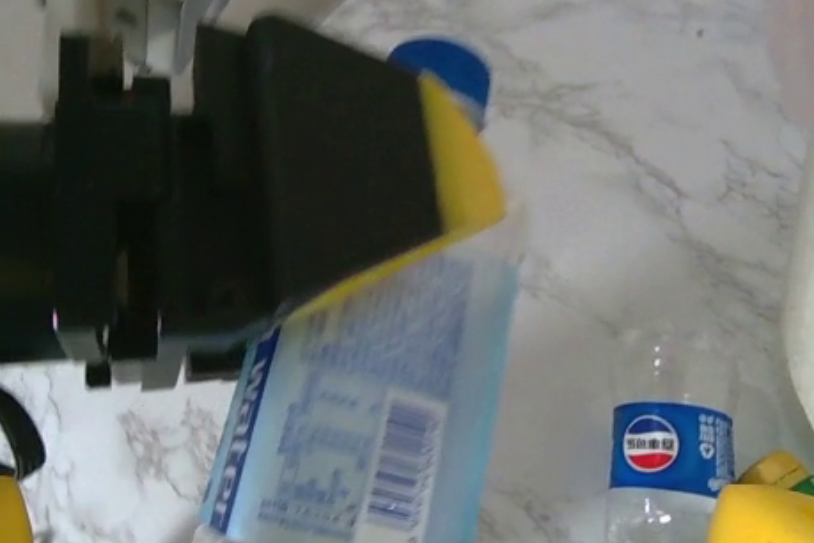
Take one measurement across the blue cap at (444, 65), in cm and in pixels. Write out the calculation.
Actual size ≈ 2.7 cm
Edges: (410, 41), (488, 96)
Apparent size = sqrt((488 - 410)^2 + (96 - 41)^2) = 95 px
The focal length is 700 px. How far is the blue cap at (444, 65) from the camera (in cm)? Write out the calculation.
Distance = focal length * actual size / apparent size = 700 * 2.7 / 95 = 19.9 cm
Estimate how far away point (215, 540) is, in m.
0.15
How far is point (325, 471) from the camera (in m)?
0.15
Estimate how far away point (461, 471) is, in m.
0.15
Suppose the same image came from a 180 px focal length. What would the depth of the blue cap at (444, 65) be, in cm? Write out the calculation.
Distance = focal length * actual size / apparent size = 180 * 2.7 / 95 = 5.1 cm
